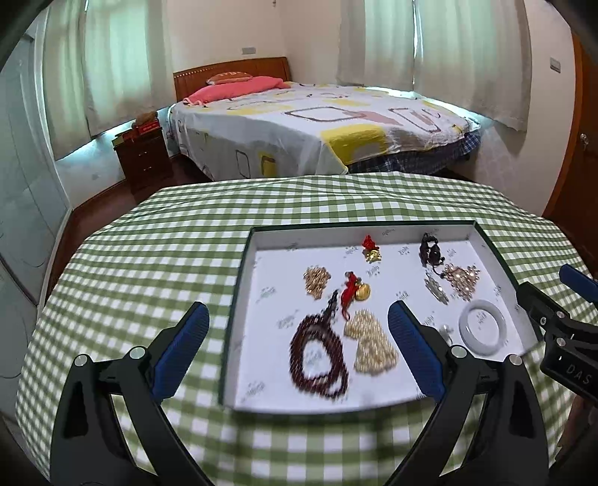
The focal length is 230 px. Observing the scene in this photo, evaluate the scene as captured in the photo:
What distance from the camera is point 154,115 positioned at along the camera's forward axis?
1.485 m

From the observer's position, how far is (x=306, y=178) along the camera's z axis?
0.460 meters

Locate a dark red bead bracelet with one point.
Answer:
(318,355)

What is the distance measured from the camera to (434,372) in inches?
2.48

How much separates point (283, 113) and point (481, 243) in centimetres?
66.7

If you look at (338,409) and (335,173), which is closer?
(338,409)

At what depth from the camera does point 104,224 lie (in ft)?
4.288

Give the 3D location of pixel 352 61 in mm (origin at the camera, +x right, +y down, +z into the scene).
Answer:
(459, -1546, 1497)

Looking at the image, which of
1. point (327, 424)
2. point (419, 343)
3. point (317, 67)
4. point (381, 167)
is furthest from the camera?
point (317, 67)

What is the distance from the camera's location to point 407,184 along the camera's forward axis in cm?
45.6

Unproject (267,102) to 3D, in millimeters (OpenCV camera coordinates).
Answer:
(-161, -714, 1022)

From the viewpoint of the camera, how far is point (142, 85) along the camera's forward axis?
4.453 feet

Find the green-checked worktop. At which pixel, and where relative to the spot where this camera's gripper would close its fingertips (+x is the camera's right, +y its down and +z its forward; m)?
(150,262), offset (-0.224, -0.003, 0.163)

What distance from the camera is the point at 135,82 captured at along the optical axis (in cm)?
129.8

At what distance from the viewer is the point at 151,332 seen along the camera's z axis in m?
0.209

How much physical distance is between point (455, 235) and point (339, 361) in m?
0.250

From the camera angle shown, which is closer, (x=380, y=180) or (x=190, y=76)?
(x=380, y=180)

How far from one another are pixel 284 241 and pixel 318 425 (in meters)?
0.215

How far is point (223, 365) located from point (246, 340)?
0.050m
